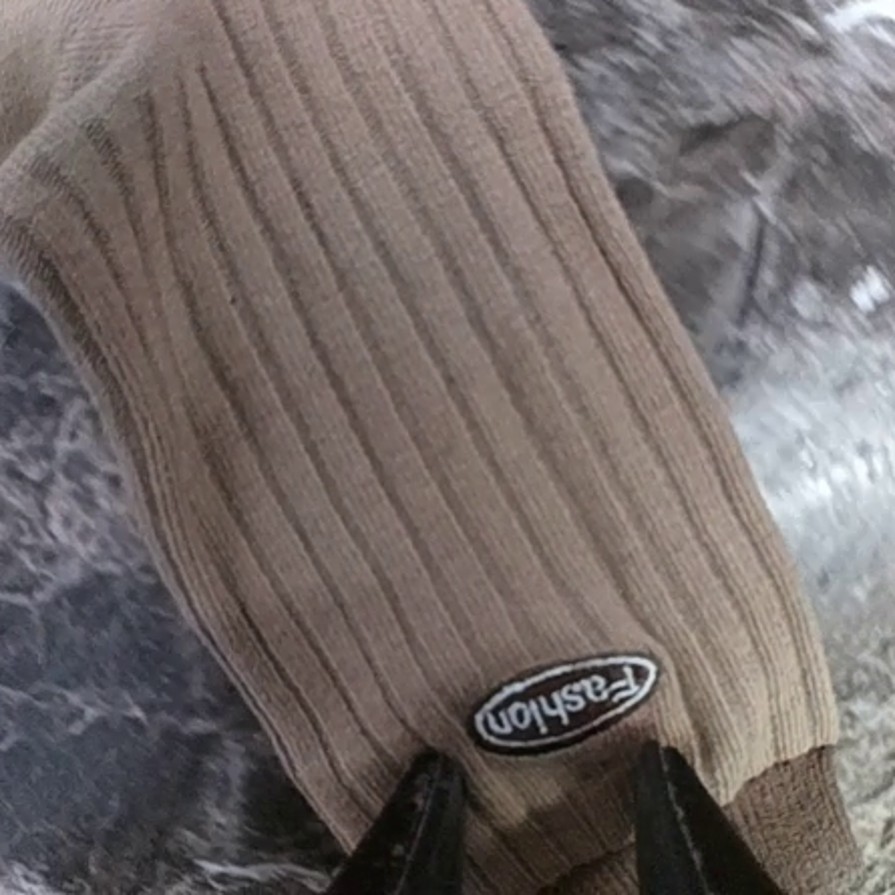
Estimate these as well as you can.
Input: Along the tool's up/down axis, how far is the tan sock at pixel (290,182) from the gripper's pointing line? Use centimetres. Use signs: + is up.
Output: 8
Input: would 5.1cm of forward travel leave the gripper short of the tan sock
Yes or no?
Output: No
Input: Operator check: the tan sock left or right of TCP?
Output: left
